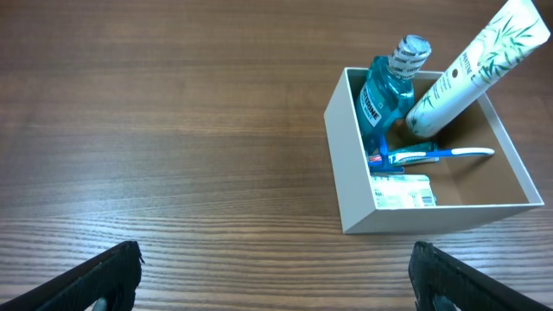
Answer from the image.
In the wrist-mounted camera's frame, is an up or a down shift needed to point at the white Pantene tube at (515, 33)?
Answer:
up
Estimate how much forward motion is left before the fingertips come level with the blue mouthwash bottle. Answer in meters. Number only.
Answer:
0.236
lateral offset of the white Pantene tube from the gripper fingers (meters)?
Answer:
right 0.230
Identify whether the blue mouthwash bottle is left or right of the gripper in the image.
Answer:
right
